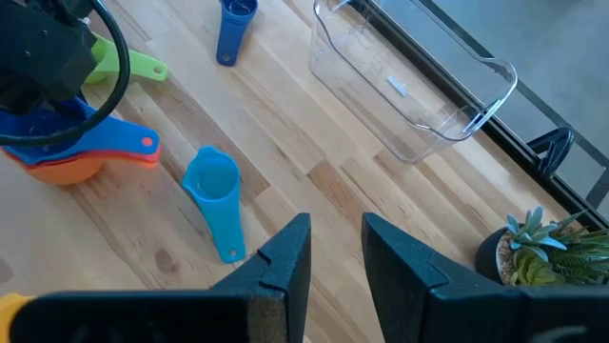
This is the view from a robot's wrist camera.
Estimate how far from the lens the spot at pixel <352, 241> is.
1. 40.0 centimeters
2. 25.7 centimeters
1. 40.0 centimeters
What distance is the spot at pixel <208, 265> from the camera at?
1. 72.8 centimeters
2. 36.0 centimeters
2. 36.0 centimeters
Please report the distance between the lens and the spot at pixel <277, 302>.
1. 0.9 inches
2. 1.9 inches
2. 1.9 inches
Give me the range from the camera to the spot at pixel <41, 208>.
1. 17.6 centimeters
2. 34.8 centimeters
2. 34.8 centimeters
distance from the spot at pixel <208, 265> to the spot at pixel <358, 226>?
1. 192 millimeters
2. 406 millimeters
1. 192 millimeters
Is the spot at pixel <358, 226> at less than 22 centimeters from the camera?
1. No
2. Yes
1. No
